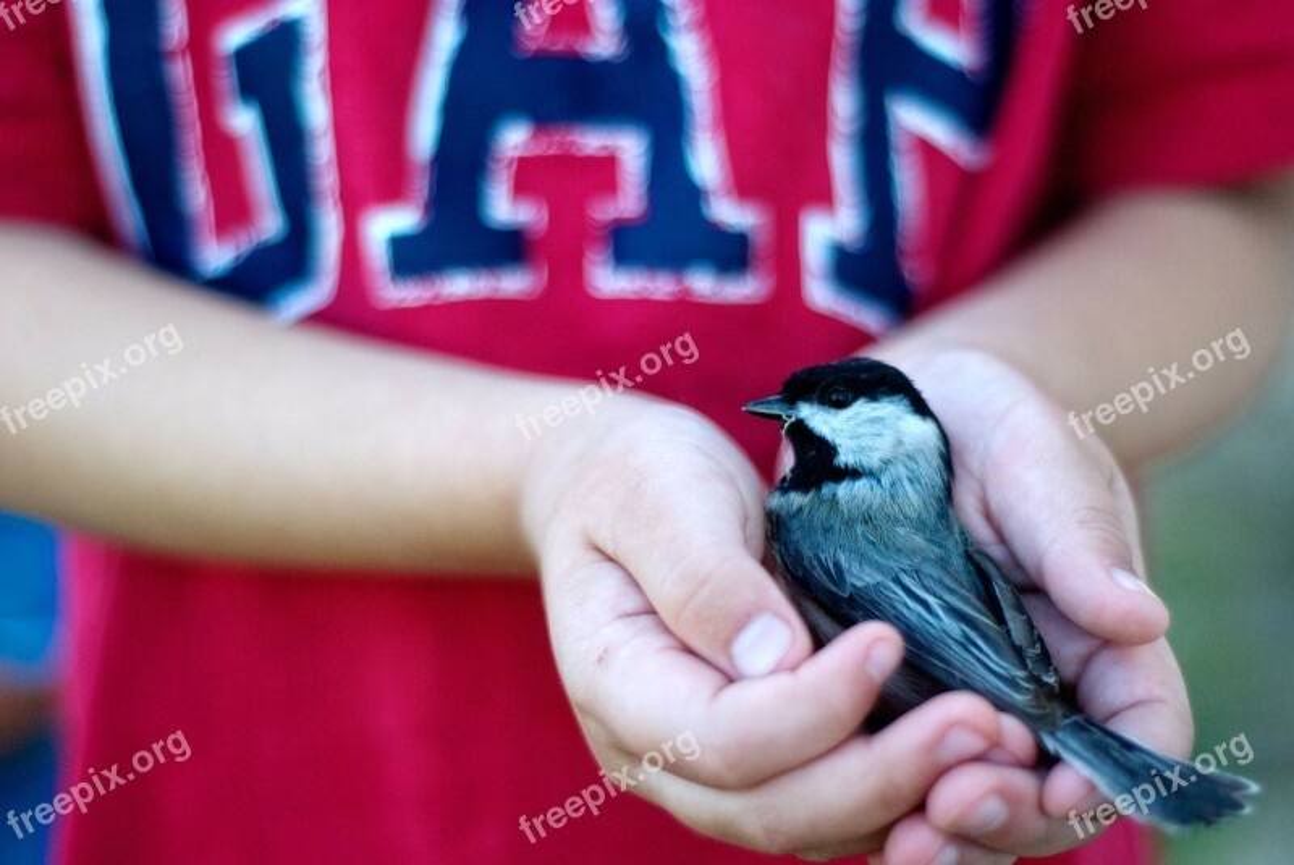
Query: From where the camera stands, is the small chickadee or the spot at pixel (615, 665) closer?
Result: The nearer one is the spot at pixel (615, 665).
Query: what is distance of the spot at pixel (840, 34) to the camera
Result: Roughly 34.5 centimetres from the viewpoint.
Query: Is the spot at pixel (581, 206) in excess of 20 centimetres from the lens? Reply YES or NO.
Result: YES
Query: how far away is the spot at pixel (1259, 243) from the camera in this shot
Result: The depth is 38.9 centimetres.
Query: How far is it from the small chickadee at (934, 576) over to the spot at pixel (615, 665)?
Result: They're about 7.0 centimetres apart.
